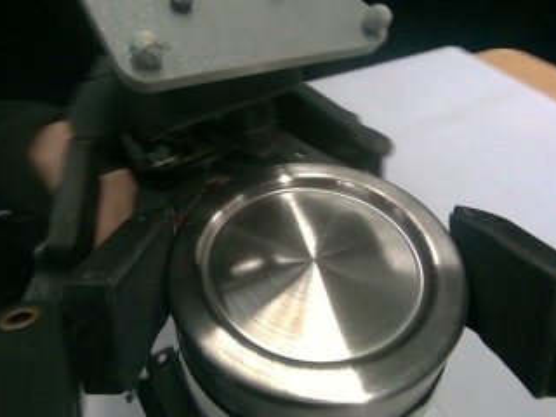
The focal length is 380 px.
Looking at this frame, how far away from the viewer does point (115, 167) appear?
122 mm

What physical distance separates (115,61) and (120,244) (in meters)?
0.033

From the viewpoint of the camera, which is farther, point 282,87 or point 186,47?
point 282,87

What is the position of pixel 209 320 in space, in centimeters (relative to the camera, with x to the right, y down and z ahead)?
(-1.3, 2.1, 7.1)

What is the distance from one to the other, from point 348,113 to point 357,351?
0.318 feet

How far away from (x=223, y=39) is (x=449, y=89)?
0.456m

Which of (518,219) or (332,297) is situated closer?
(332,297)

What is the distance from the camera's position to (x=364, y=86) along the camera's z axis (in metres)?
0.481

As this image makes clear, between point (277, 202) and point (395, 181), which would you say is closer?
point (277, 202)

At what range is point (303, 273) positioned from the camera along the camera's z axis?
7.8 centimetres

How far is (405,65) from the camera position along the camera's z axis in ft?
1.679

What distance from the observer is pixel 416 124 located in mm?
412

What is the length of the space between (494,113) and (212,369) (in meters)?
0.446

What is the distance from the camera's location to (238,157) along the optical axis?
125mm

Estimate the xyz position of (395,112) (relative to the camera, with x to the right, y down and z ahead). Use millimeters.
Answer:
(134, -110, 432)

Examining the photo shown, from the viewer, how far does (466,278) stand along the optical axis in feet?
0.260

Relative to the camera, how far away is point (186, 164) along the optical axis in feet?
0.384
